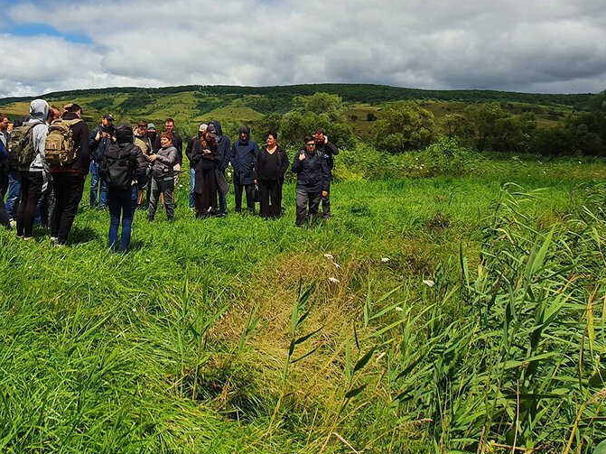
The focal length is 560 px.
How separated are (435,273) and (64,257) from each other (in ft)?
14.5

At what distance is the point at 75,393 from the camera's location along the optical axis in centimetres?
320

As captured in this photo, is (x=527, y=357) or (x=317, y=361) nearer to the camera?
(x=527, y=357)

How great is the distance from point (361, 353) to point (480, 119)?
256 feet

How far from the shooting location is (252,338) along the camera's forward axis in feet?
14.9

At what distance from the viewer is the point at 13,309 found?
4589mm

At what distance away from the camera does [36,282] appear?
5282 millimetres

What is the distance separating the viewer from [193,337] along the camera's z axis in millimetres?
4250

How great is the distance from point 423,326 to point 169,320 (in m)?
2.10

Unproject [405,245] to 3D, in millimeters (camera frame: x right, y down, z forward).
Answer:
(1476, 233, 8946)

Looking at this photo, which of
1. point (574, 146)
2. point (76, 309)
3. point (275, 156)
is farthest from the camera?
point (574, 146)

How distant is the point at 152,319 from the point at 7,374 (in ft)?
5.55

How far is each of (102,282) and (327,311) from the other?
2.33m

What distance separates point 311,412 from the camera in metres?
3.77

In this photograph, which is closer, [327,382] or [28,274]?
[327,382]

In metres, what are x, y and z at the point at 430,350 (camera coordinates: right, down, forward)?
(0.81, 0.81, 4.07)

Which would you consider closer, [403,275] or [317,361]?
[317,361]

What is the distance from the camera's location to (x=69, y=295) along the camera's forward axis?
17.0 ft

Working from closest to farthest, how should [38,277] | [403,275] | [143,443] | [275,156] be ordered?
1. [143,443]
2. [38,277]
3. [403,275]
4. [275,156]

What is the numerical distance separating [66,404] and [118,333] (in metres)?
1.28

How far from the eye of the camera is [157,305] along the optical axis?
17.6 feet

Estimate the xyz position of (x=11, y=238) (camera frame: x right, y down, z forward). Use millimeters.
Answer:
(-4135, 168, 7428)

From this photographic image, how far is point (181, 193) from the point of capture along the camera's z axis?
1681cm
